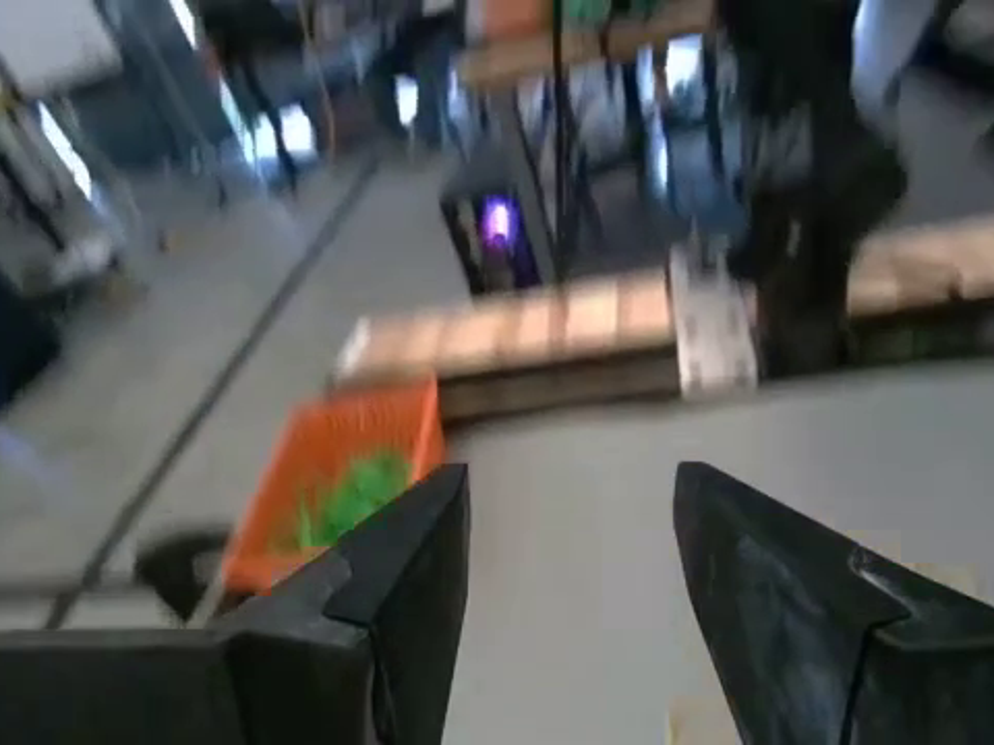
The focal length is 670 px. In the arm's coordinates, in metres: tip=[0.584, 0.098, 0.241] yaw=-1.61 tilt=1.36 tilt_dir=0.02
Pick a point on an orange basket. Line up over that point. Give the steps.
Orange basket: pixel (348, 427)
Where the gripper would land: below the image
Error right in the image ≈ -0.184 m
Error up in the image ≈ 0.319 m
Image right, in the arm's axes = (cos(yaw), sin(yaw)) = (cos(-1.61), sin(-1.61)) = (-0.039, -0.999)
Image up, in the arm's axes = (-sin(yaw), cos(yaw)) = (0.999, -0.039)
Move = error right · image right + error up · image up = -0.184 · (-0.039, -0.999) + 0.319 · (0.999, -0.039) = (0.326, 0.171) m
New position = tip + move = (0.584, 0.098) + (0.326, 0.171) = (0.910, 0.269) m
Distance to move = √(0.326² + 0.171²) = 0.368 m
Lined up before moving (within 0.02 m)? 0.368 ≥ 0.02, so no
